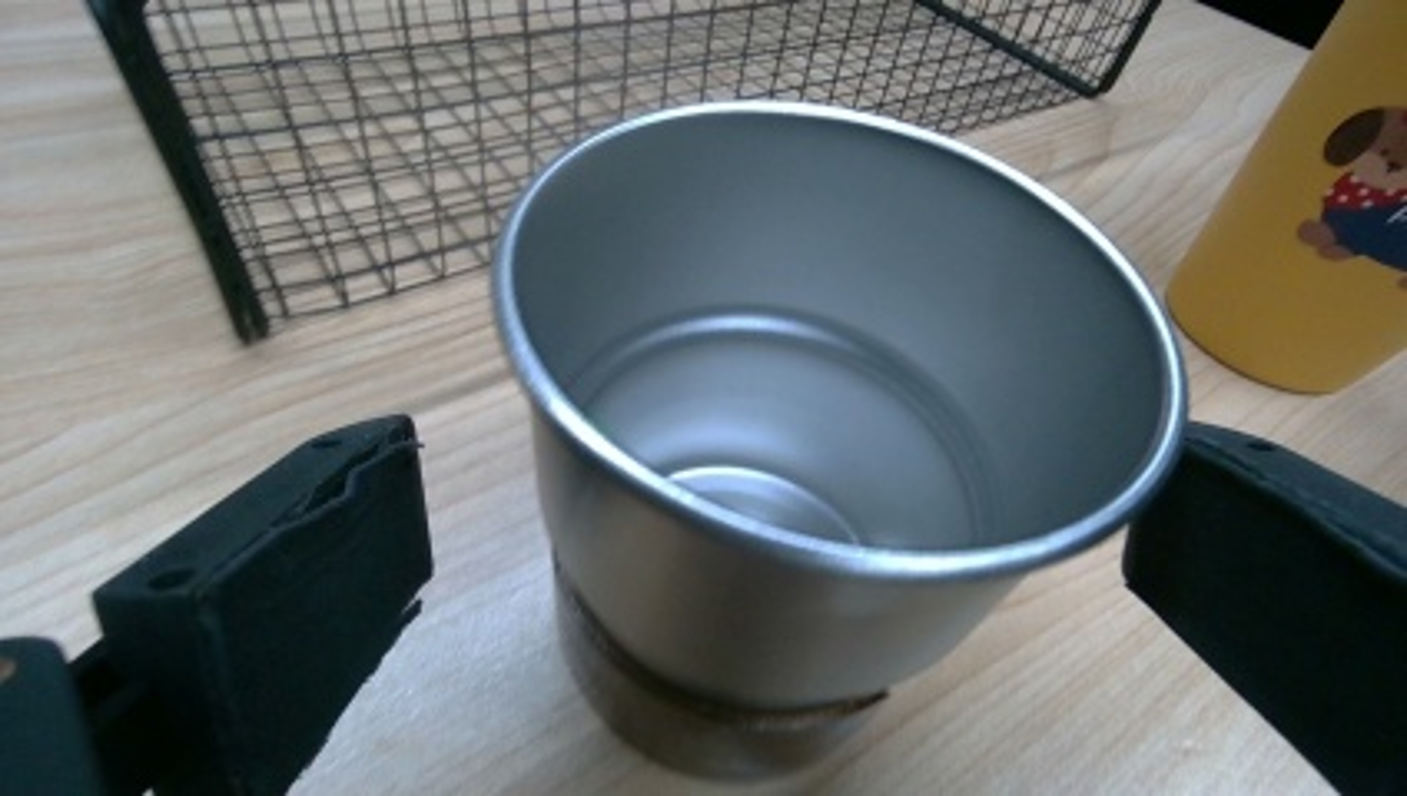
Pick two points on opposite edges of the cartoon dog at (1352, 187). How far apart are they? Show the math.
Real size ≈ 3.3 cm
Edges: (1352, 117), (1352, 257)
Size in the image = 257 - 117 = 140 px
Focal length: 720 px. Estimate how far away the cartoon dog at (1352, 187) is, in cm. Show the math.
Distance = focal length · real size / size in the image = 720 · 3.3 / 140 = 17.0 cm
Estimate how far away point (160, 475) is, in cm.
14.8
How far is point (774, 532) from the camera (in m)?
0.058
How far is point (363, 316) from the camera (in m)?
0.185
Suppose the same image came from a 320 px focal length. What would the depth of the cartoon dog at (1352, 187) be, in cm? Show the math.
Distance = focal length · real size / size in the image = 320 · 3.3 / 140 = 7.5 cm
